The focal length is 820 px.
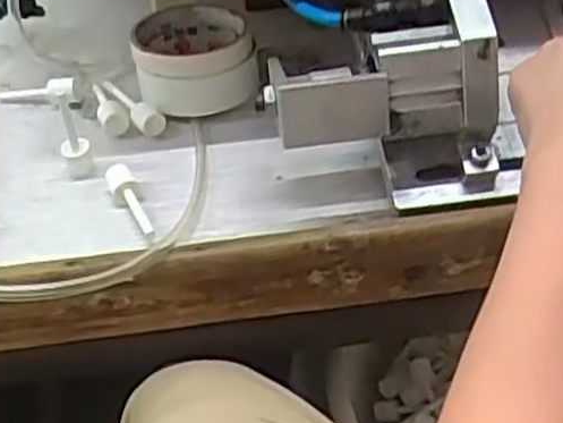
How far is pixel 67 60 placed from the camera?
666 mm

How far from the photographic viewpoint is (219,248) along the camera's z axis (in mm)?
489

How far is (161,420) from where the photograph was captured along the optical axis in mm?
484

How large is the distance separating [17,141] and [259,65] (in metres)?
0.185

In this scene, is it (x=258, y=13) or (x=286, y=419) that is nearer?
(x=286, y=419)

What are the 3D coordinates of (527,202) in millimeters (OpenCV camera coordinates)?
(108, -4, 368)

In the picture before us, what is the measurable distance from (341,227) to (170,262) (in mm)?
105

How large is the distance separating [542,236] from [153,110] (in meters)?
0.316

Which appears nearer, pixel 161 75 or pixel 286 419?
pixel 286 419

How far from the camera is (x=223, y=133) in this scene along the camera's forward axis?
588 millimetres

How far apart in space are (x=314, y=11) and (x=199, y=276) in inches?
7.45

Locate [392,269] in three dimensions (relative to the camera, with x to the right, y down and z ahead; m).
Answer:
(0.067, 0.035, 0.506)

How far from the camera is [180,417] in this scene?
1.587 ft

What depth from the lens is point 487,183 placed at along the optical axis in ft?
1.625

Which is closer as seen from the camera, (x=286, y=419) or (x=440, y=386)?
(x=286, y=419)

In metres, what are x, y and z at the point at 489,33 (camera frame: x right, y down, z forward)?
(0.116, -0.099, 0.464)

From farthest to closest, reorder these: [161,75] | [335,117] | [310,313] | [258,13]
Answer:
1. [258,13]
2. [161,75]
3. [310,313]
4. [335,117]

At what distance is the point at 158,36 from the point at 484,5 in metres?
0.251

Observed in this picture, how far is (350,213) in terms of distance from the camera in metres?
0.513

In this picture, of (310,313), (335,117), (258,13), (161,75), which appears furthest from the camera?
(258,13)

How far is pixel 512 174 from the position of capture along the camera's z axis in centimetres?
49.8

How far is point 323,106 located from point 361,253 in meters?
0.095

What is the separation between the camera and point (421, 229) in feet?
1.617
